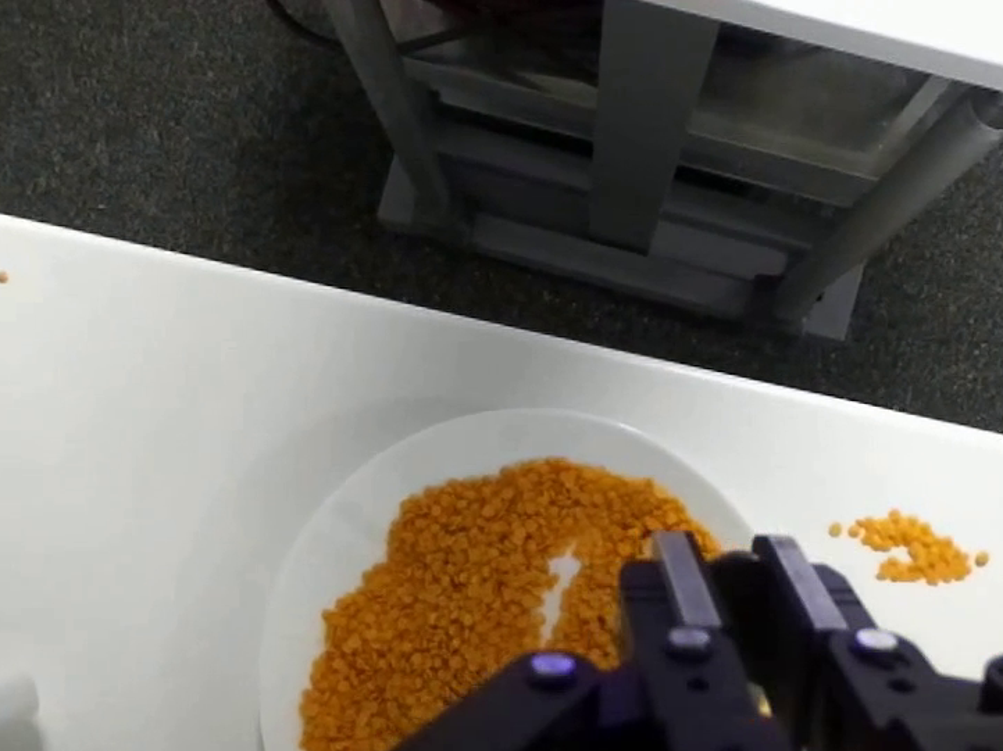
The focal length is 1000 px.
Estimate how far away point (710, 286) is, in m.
1.19
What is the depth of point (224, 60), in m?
1.26
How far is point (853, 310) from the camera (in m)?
1.25
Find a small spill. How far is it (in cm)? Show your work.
Pixel: (917, 550)
Edge pixels: (890, 579), (920, 519)
Size in pixels = sqrt((920 - 890)^2 + (579 - 519)^2) = 67 px
Physical size: about 2.4 cm
Distance = focal length * physical size / size in pixels = 1000 * 2.4 / 67 = 35.8 cm
